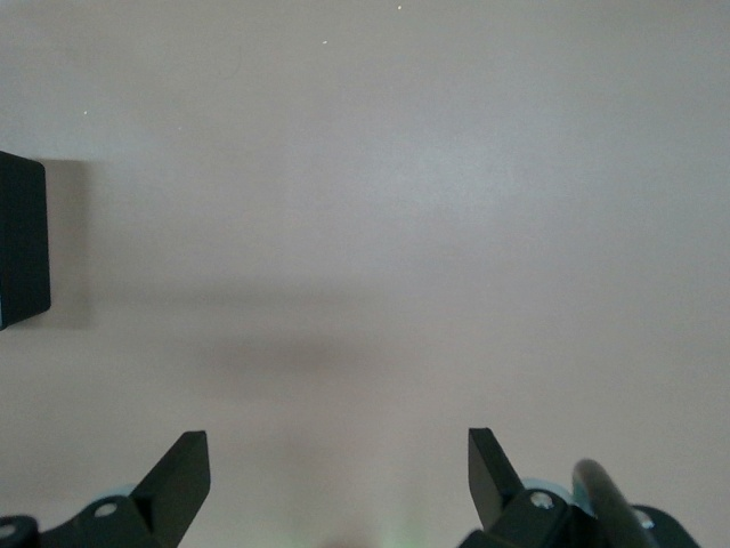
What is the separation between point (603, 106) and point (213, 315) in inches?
25.37

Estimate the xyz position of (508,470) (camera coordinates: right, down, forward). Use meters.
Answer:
(0.038, 0.052, 0.118)

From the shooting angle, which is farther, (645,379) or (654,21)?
(645,379)

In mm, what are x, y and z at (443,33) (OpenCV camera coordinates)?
(105, -337, 611)

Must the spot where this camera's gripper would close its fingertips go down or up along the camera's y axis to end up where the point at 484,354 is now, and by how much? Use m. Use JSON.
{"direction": "down", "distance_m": 0.059}

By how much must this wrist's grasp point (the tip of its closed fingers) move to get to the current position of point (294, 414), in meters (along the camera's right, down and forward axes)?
(-0.104, 0.158, 0.526)

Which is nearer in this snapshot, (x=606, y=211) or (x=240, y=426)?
(x=606, y=211)

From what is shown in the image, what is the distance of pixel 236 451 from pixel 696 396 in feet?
2.35

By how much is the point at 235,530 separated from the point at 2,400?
1.401ft

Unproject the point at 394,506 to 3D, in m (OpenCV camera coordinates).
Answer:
(0.042, 0.370, 0.705)

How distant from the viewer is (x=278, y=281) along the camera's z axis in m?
0.66

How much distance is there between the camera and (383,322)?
2.186ft

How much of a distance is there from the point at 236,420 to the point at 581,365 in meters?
0.54

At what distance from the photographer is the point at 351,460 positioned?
27.44 inches

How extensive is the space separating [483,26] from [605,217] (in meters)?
0.32

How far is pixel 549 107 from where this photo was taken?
2.032 feet

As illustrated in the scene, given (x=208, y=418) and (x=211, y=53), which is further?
(x=208, y=418)

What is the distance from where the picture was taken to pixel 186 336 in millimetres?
678

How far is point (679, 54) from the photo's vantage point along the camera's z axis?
60.5cm

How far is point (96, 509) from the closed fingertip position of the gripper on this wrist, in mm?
81

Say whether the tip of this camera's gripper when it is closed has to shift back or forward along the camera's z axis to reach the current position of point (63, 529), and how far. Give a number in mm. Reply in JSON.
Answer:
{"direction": "back", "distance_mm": 56}

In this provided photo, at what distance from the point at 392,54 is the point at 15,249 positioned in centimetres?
57.7

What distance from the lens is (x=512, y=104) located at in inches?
24.42

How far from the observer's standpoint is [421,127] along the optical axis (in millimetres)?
628

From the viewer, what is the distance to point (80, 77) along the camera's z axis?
2.073 ft
